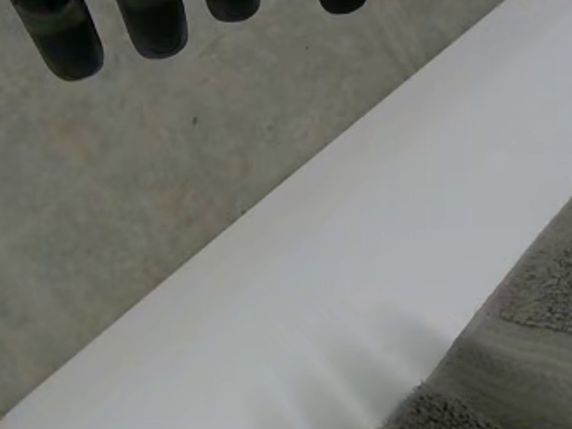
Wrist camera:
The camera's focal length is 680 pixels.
How far away from the viewer does the point at column 90, row 388 sit? Measure in meters. Reply in plain English. -> The point at column 90, row 388 appears at a camera distance of 0.575m.
How far away from the viewer does the point at column 560, row 173 sit? Measure in meters. Reply in plain English. -> The point at column 560, row 173 appears at a camera distance of 0.386m.
How far away from the viewer does the point at column 376, row 233 sit? Measure in meters. Reply in plain English. -> The point at column 376, row 233 appears at a camera distance of 0.471m.
How far away from the viewer does the point at column 281, row 14 sit? Measure in meters. Reply in plain English. -> The point at column 281, row 14 appears at a camera distance of 0.667m.
How far away from the viewer does the point at column 312, row 183 sit? Measure in meters. Reply in plain English. -> The point at column 312, row 183 appears at a camera distance of 0.634m.
How far away from the viewer does the point at column 38, row 388 sit? Measure in meters. Reply in plain English. -> The point at column 38, row 388 appears at a camera distance of 0.661m.
Any idea how far the point at column 376, row 233 is from the point at column 312, row 183? Measure in meters. Reply in plain English. -> A string stretched from the point at column 376, row 233 to the point at column 312, row 183 would measure 0.173m.
If I'm looking through this camera, how far away is the point at column 435, row 183? Measure in meters. Reply in plain English. -> The range from the camera to the point at column 435, row 183 is 0.478m.
